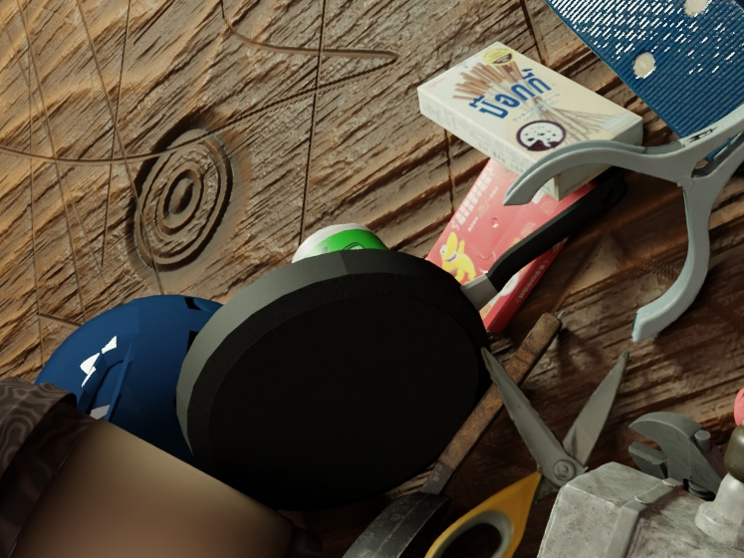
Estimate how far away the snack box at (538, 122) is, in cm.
64.6
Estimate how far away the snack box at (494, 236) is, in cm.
68.4
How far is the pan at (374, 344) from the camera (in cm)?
63.7
